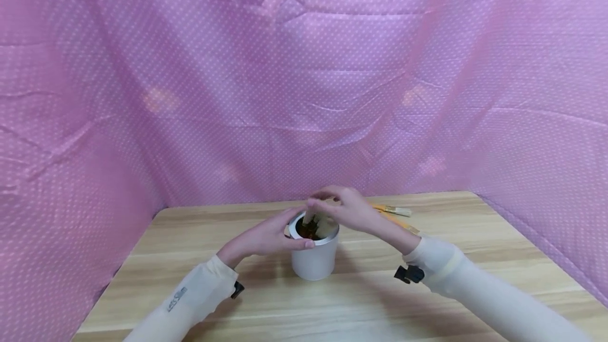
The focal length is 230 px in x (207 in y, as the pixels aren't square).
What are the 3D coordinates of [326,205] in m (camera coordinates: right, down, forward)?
(0.033, 0.067, 0.407)

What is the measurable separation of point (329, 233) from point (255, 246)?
0.448ft

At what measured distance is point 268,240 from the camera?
1.306ft

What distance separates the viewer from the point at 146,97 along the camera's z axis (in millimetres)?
491

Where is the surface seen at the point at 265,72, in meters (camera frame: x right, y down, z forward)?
(-0.088, -0.227, 0.471)

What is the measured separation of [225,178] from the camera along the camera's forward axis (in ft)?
2.158

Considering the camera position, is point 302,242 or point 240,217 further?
point 240,217

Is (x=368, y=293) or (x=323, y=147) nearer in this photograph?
(x=368, y=293)

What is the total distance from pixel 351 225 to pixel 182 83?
18.34 inches

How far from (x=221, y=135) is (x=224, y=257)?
327 mm

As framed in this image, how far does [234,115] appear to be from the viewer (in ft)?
1.742

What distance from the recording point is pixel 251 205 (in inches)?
29.08

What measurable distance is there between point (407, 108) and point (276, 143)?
13.72 inches

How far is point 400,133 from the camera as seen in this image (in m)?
0.614

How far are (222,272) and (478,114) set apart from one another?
71.6cm

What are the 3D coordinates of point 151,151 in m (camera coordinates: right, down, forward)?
(-0.397, -0.056, 0.579)

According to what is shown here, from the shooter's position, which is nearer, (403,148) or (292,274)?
(292,274)

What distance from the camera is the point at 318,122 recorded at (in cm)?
54.1

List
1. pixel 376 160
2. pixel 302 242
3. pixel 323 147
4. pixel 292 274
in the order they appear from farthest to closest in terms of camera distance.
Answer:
pixel 376 160 → pixel 323 147 → pixel 292 274 → pixel 302 242

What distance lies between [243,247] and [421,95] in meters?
0.545

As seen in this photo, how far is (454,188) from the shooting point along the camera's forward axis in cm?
75.6

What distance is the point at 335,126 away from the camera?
55.0cm

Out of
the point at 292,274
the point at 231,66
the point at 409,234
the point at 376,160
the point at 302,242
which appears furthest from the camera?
the point at 376,160
